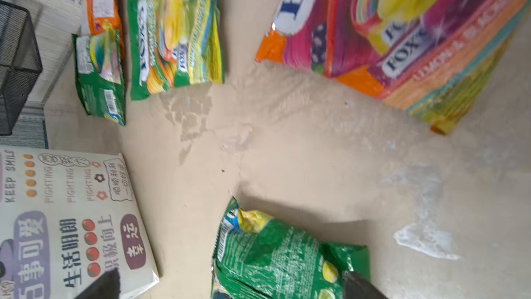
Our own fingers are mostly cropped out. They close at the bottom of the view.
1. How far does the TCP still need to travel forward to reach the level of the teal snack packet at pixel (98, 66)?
323 millimeters.
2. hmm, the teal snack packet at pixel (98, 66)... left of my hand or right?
Left.
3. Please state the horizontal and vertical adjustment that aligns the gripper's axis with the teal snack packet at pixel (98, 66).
Left by 206 millimeters, up by 44 millimeters.
